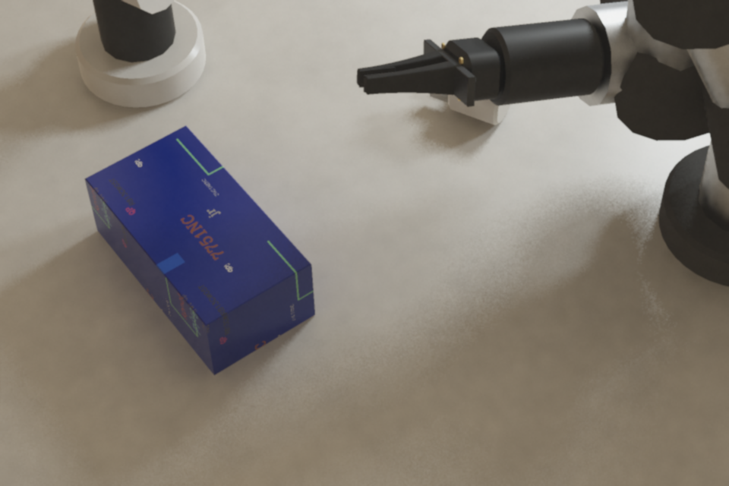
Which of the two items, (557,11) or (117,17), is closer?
(117,17)

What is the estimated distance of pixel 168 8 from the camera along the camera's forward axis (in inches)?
50.40

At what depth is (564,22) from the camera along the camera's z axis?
1.12 meters

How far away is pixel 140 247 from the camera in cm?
113.5

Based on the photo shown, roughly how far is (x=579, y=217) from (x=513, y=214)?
0.05 meters

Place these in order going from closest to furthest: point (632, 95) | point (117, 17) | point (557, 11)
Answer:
point (632, 95)
point (117, 17)
point (557, 11)

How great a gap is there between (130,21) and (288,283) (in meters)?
0.29

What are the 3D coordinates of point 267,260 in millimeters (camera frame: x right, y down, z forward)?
(-71, 13, 1123)

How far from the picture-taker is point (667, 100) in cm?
112.9

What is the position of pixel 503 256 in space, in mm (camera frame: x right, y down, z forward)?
(110, 10, 1204)

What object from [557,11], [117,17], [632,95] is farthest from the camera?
[557,11]

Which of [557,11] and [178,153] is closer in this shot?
[178,153]

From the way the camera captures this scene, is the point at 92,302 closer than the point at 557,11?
Yes

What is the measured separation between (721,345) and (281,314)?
1.088ft

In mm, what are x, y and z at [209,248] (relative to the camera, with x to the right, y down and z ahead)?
(-114, 4, 1130)

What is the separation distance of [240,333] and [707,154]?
1.253 feet

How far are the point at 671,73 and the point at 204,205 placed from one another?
360 mm

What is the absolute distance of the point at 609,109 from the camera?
129.9 cm

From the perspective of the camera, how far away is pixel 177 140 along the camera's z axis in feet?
3.93

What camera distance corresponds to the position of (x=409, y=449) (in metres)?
1.10

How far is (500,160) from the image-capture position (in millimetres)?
1266

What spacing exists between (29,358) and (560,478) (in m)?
0.41

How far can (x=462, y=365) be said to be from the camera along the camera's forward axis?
3.744 ft
